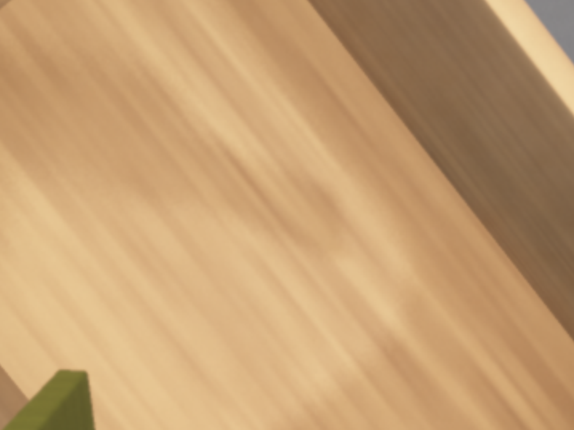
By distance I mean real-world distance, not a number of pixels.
What is the direct line distance between the spot at 290,123 and the spot at 314,325? A rough figure will do.

5 centimeters

What's the camera depth reading for the spot at 279,266? A rough figure will do.

15 centimeters

how far away is the bin near 248,259 from the camera in this shot
A rough figure will do.

15 centimeters

For this image, determine the depth of the spot at 435,227. A rough figure will do.

14 centimeters

Not the pixel distance, the real one: how far is the spot at 339,11 from the bin near 248,259? A rough figure will do.

6 centimeters

